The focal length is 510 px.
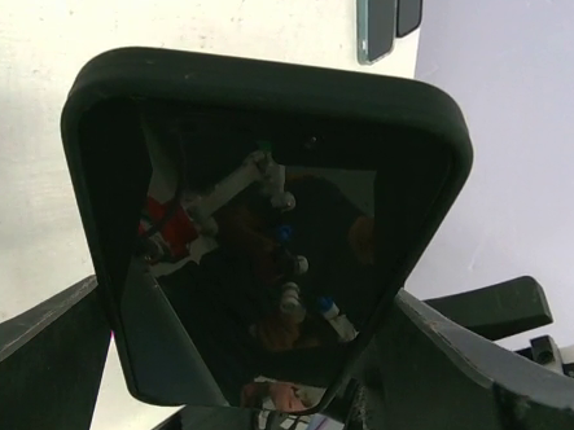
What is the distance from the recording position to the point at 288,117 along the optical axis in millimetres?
88

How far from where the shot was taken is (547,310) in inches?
8.96

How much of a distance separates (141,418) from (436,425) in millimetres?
306

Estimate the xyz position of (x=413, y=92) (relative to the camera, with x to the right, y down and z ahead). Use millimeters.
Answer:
(23, -22, 93)

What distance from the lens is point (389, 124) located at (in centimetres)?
8.9

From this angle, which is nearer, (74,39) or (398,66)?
(74,39)

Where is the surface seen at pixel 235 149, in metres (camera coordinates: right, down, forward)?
(-0.010, -0.012, 0.094)

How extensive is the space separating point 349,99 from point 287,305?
64 mm

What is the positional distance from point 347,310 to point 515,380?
5.9cm

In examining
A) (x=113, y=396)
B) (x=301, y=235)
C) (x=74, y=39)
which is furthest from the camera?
(x=113, y=396)

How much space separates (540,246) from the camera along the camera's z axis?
710 millimetres

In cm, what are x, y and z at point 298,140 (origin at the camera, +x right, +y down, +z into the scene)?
(0.2, -1.3, 9.2)

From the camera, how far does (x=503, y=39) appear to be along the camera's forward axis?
664 mm

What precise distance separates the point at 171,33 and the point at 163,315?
0.22m

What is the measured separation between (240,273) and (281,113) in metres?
0.05

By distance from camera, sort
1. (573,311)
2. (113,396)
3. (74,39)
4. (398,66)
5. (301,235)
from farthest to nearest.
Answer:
(573,311) > (398,66) > (113,396) > (74,39) > (301,235)

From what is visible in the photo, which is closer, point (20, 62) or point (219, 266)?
point (219, 266)

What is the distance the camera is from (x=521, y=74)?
2.183 ft

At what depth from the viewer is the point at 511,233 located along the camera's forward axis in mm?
723

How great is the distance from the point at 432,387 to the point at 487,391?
0.087 ft

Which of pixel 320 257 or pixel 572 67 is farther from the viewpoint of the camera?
pixel 572 67

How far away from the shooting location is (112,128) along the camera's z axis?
9.0 cm

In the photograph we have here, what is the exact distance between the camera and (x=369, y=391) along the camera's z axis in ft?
0.84
